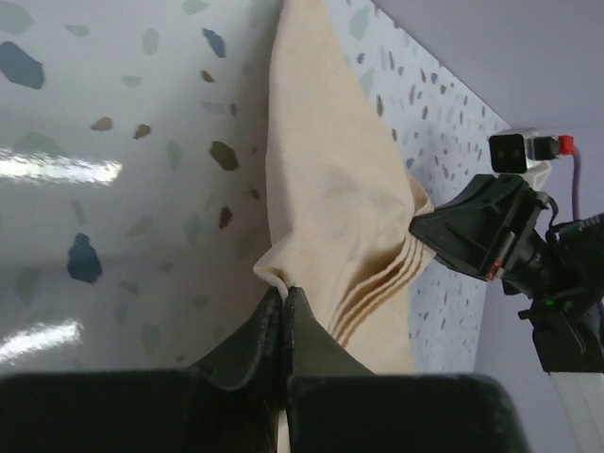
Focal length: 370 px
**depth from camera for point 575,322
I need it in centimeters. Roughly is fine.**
36 centimeters

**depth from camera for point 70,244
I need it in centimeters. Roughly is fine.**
14 centimeters

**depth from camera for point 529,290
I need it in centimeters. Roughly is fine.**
38 centimeters

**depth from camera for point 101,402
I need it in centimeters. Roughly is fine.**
3 centimeters

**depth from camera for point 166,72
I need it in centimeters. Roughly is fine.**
16 centimeters

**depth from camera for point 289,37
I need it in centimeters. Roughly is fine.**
21 centimeters

